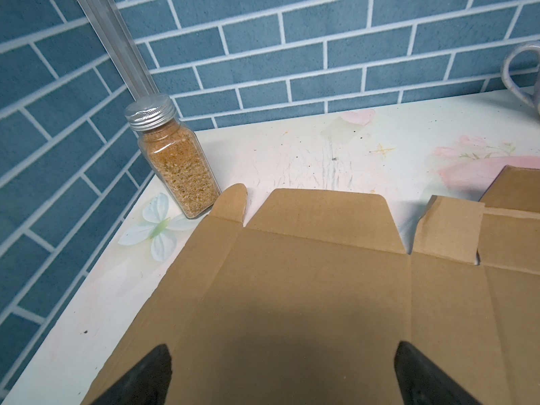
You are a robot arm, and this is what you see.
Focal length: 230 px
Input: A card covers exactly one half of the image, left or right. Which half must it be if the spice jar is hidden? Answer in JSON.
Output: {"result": "left"}
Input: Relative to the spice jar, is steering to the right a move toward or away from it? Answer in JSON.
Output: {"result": "away from"}
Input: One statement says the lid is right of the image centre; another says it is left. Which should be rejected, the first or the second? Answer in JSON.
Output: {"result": "the first"}
